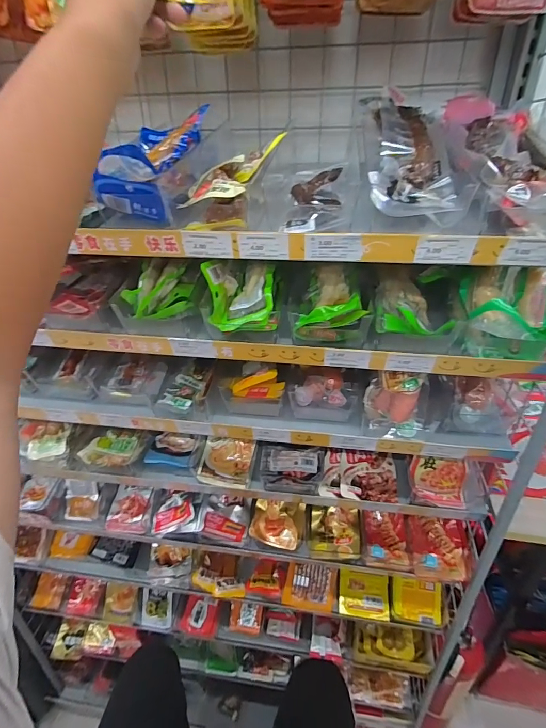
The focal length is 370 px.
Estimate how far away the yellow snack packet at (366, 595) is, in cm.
71.6
